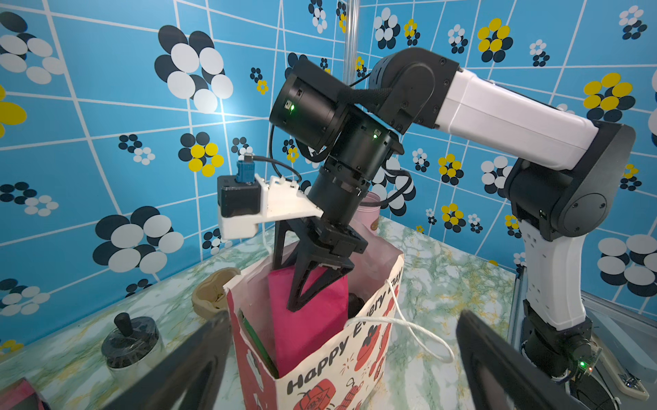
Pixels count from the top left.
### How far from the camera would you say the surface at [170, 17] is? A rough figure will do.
The surface at [170, 17] sits about 48 centimeters away.

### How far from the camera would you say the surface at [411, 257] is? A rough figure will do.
The surface at [411, 257] sits about 72 centimeters away.

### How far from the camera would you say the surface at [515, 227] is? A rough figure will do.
The surface at [515, 227] sits about 71 centimeters away.

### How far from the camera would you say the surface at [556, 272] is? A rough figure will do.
The surface at [556, 272] sits about 35 centimeters away.

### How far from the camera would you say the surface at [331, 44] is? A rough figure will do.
The surface at [331, 44] sits about 84 centimeters away.

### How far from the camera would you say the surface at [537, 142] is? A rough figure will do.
The surface at [537, 142] sits about 24 centimeters away.

